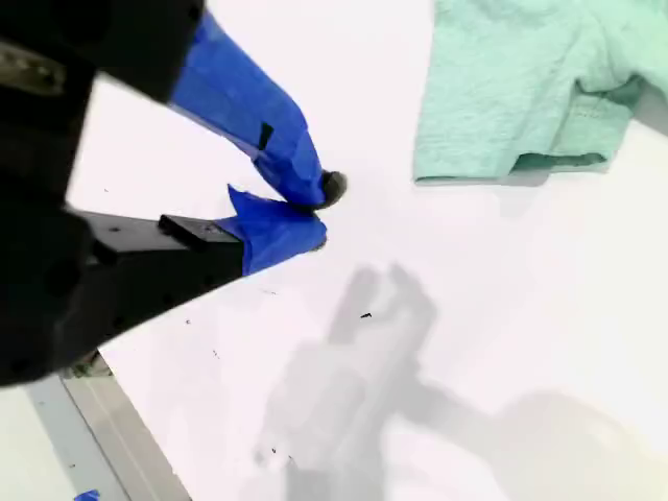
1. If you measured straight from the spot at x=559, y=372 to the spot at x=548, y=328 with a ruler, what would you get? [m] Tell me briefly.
Roughly 0.014 m in a straight line.
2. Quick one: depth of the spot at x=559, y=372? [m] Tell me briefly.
Around 0.131 m.
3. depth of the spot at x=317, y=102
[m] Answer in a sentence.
It's 0.202 m away.
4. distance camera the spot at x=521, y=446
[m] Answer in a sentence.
It's roughly 0.133 m from the lens.
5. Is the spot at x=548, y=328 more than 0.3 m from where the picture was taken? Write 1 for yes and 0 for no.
0
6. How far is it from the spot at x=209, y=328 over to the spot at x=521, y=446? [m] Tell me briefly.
Just about 0.160 m.
